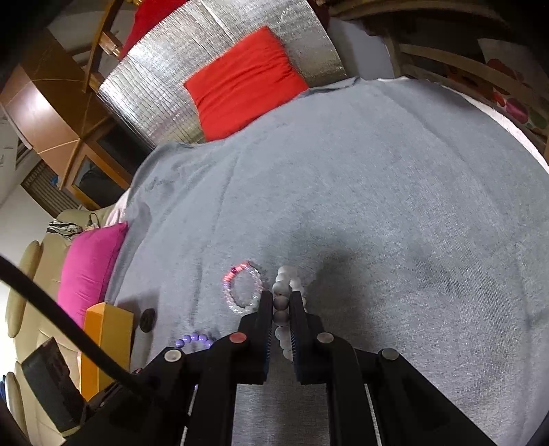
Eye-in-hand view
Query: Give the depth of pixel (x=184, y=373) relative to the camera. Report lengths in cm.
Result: approximately 6.0 cm
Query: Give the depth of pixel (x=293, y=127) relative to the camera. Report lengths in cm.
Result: approximately 35.9 cm
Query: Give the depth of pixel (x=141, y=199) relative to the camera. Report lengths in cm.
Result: approximately 51.5 cm
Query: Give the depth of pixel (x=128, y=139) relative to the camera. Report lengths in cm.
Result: approximately 77.0 cm
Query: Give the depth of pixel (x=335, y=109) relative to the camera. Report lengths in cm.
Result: approximately 32.7 cm
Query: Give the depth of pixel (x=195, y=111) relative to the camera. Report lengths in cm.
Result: approximately 74.8 cm
